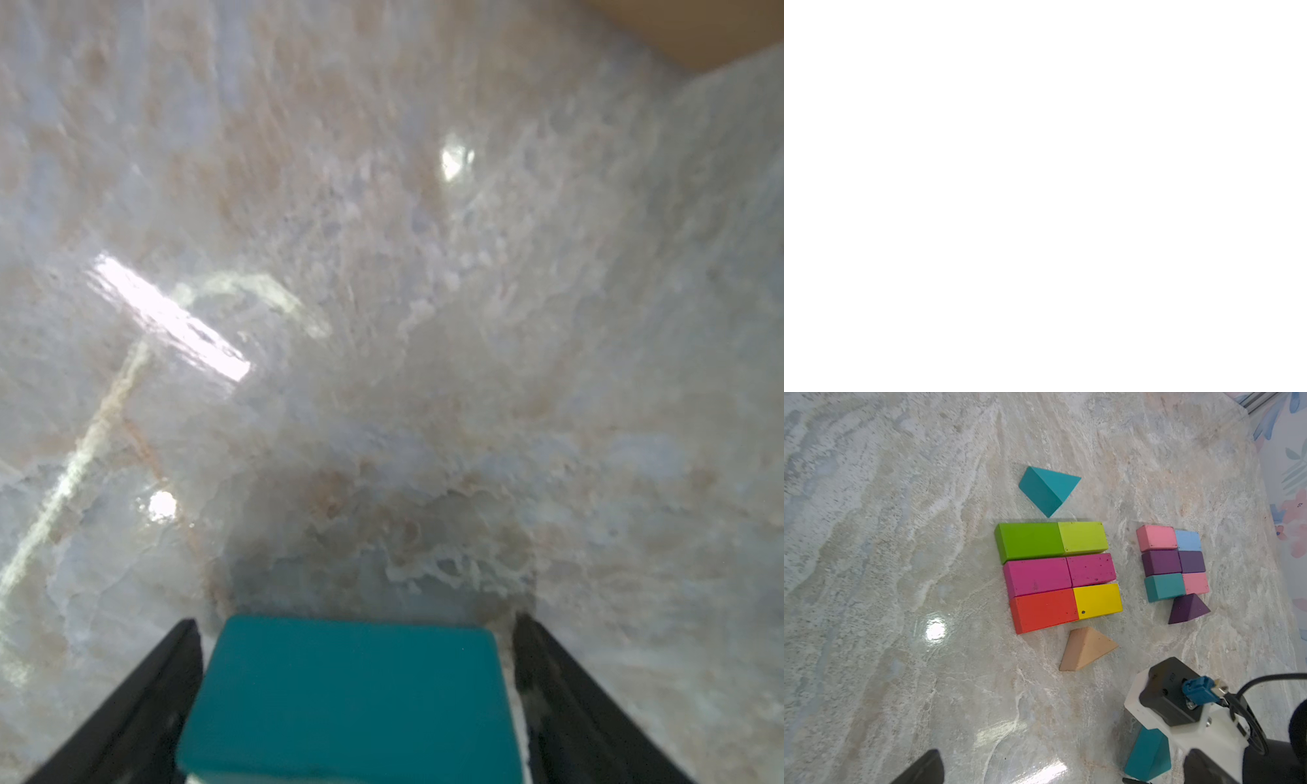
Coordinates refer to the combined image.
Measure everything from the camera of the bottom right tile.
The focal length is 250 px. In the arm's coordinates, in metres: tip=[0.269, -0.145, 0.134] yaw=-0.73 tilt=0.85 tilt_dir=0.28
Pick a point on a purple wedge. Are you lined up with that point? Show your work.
Purple wedge: pixel (1188, 608)
Spot straight below the gripper: (984, 715)
Error right in the image ≈ 0.243 m
Error up in the image ≈ 0.105 m
Image right, in the arm's axes = (cos(yaw), sin(yaw)) = (cos(-0.73), sin(-0.73)) = (0.745, -0.667)
Image up, in the arm's axes = (-sin(yaw), cos(yaw)) = (0.667, 0.745)
Move = error right * image right + error up * image up = 0.243 * (0.745, -0.667) + 0.105 * (0.667, 0.745) = (0.251, -0.084) m
Target = tip + move = (0.269, -0.145) + (0.251, -0.084) = (0.520, -0.229) m
Length of the move = sqrt(0.251^2 + (-0.084)^2) = 0.265 m
Lined up (within 0.02 m)? 0.265 >= 0.02, so no
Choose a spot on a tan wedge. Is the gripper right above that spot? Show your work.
Tan wedge: pixel (1086, 649)
Spot straight below the gripper: (984, 715)
Error right in the image ≈ 0.079 m
Error up in the image ≈ 0.049 m
Image right, in the arm's axes = (cos(yaw), sin(yaw)) = (cos(-0.73), sin(-0.73)) = (0.745, -0.667)
Image up, in the arm's axes = (-sin(yaw), cos(yaw)) = (0.667, 0.745)
Move = error right * image right + error up * image up = 0.079 * (0.745, -0.667) + 0.049 * (0.667, 0.745) = (0.092, -0.016) m
Target = tip + move = (0.269, -0.145) + (0.092, -0.016) = (0.361, -0.161) m
Length of the move = sqrt(0.092^2 + (-0.016)^2) = 0.093 m
Lined up (within 0.02 m)? 0.093 >= 0.02, so no
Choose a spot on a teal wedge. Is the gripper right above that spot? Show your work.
Teal wedge: pixel (1049, 489)
Spot straight below the gripper: (984, 715)
Error right in the image ≈ 0.039 m
Error up in the image ≈ 0.184 m
Image right, in the arm's axes = (cos(yaw), sin(yaw)) = (cos(-0.73), sin(-0.73)) = (0.745, -0.667)
Image up, in the arm's axes = (-sin(yaw), cos(yaw)) = (0.667, 0.745)
Move = error right * image right + error up * image up = 0.039 * (0.745, -0.667) + 0.184 * (0.667, 0.745) = (0.152, 0.111) m
Target = tip + move = (0.269, -0.145) + (0.152, 0.111) = (0.421, -0.034) m
Length of the move = sqrt(0.152^2 + 0.111^2) = 0.188 m
Lined up (within 0.02 m)? 0.188 >= 0.02, so no
